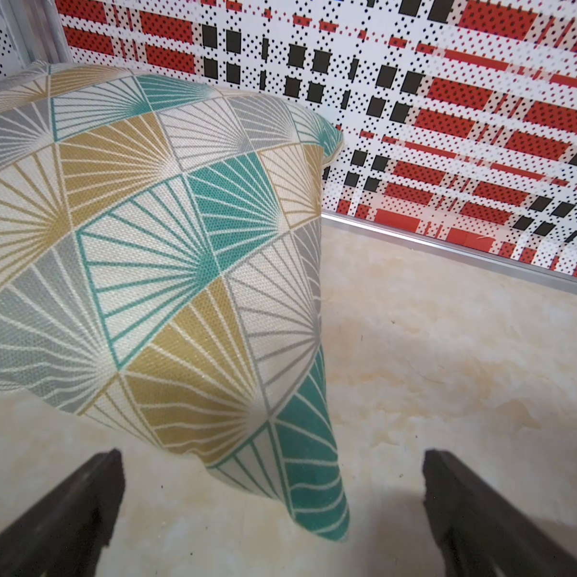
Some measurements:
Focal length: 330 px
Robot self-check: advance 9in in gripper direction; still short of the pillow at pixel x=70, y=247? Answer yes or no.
no
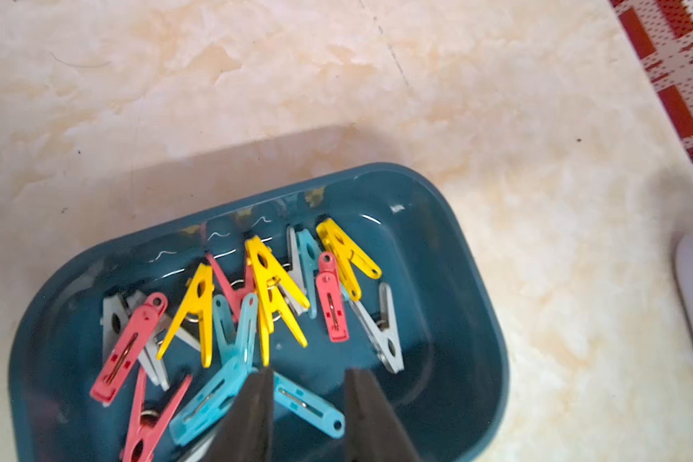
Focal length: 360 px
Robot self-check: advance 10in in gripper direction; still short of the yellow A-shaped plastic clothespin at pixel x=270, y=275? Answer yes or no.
no
